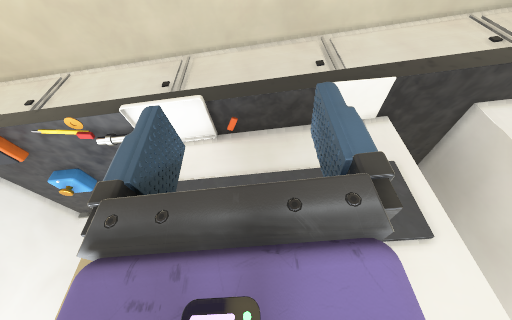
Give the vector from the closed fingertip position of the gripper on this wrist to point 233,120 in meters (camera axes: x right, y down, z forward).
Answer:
(-0.069, -0.111, 0.574)

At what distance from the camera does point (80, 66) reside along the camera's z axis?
1436 millimetres

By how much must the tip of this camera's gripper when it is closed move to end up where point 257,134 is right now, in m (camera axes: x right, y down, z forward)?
(0.015, -0.068, 0.621)

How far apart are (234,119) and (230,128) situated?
0.046m

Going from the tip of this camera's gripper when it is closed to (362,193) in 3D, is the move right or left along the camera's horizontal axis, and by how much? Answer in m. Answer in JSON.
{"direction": "right", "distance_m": 0.042}

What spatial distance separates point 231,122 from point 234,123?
0.037 ft

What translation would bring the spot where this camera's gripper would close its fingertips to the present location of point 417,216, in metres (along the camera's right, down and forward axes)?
(0.408, 0.165, 0.374)

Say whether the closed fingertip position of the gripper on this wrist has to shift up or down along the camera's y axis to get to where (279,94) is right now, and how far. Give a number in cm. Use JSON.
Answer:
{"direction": "up", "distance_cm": 17.9}

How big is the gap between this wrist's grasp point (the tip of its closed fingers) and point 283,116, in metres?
0.605

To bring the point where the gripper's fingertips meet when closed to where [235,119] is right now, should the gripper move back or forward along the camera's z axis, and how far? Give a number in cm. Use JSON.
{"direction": "forward", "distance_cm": 57.2}

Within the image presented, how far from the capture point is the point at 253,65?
118.1 centimetres

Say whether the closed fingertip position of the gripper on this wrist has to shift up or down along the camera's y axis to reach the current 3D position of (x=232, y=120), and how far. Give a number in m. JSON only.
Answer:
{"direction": "up", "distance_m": 0.111}

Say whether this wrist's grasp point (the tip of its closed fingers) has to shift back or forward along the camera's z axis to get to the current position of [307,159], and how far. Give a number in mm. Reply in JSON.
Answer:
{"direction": "forward", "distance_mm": 529}

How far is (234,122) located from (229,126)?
0.089ft

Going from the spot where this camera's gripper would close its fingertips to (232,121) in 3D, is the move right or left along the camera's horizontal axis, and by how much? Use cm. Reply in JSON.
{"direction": "left", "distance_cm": 7.3}

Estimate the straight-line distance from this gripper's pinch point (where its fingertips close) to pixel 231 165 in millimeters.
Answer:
560

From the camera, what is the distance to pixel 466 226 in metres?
0.763

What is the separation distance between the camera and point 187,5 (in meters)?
1.169

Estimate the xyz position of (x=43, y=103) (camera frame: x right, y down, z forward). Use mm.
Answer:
(-1294, -344, 1239)

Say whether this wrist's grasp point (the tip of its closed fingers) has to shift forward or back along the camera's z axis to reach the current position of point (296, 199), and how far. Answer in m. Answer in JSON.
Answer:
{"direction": "back", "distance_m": 0.065}
